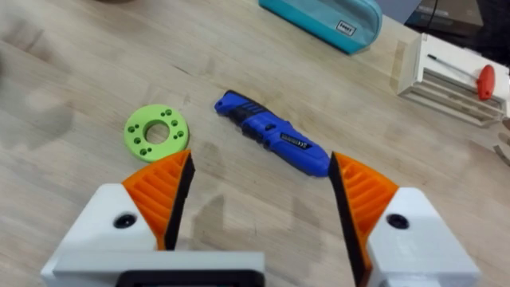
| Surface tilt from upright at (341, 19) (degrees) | 20° |
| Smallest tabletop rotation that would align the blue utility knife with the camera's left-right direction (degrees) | 35° |
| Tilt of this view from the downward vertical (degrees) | 17° |
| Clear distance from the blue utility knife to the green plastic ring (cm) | 4.8 cm |
